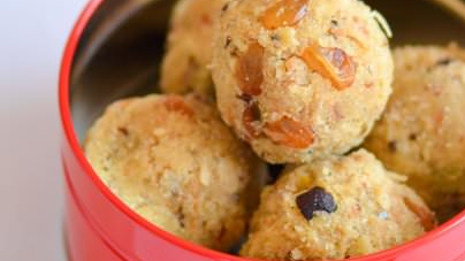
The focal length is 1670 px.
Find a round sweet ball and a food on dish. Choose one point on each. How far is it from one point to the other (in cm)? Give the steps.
Round sweet ball: at (334, 212), depth ~ 38.8 cm
Food on dish: at (300, 68), depth ~ 38.5 cm
Gap in the image plane ~ 3.4 cm
Depth gap = 38.8 - 38.5 = 0.3 cm
Straight-line distance = sqrt(gap in the image plane**2 + depth gap**2) = sqrt(3.4**2 + 0.3**2) = 3.4 cm
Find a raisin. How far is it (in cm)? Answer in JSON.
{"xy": [330, 64], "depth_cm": 38.5}
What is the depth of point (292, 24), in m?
0.387
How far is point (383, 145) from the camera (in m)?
0.415
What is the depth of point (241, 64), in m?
0.389
